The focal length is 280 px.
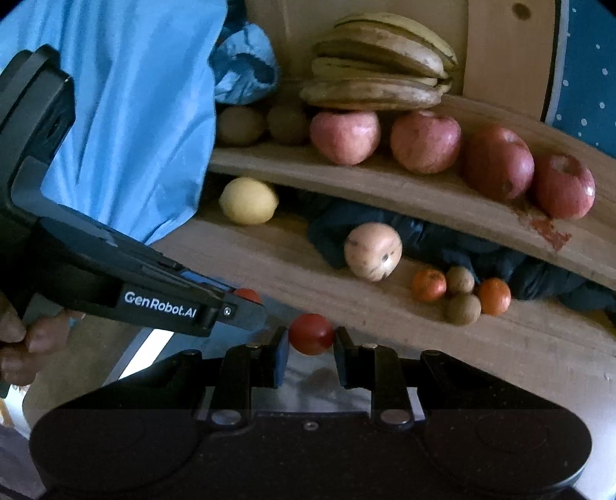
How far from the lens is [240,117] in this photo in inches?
11.46

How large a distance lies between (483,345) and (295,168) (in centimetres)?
23.5

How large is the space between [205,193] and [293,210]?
0.12m

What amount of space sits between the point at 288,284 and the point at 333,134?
0.14m

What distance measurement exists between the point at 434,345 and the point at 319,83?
0.800ft

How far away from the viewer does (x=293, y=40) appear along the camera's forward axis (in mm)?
263

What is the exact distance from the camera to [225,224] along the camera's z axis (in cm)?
32.5

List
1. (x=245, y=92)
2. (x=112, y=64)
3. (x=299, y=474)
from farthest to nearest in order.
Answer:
(x=245, y=92)
(x=112, y=64)
(x=299, y=474)

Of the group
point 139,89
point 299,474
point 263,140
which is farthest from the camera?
point 263,140

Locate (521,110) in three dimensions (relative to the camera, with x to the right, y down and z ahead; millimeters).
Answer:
(210, -155, 199)

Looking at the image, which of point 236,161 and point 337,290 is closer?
point 337,290

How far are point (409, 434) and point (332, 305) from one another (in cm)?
19.3

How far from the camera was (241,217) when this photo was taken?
29.3 cm

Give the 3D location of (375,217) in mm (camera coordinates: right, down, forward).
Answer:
(58, -43, 248)

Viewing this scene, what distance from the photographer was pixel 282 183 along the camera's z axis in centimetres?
27.1

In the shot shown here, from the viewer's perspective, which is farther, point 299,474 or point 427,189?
point 427,189

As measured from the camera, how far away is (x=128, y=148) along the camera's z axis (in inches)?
9.59

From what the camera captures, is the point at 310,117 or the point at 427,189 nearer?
the point at 427,189

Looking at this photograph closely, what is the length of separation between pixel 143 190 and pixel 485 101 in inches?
14.19

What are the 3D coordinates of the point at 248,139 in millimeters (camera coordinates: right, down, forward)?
(-71, -144, 300)

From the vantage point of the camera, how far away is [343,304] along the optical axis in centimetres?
24.2

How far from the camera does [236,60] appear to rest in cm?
25.0

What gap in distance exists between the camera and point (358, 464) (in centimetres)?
4.2
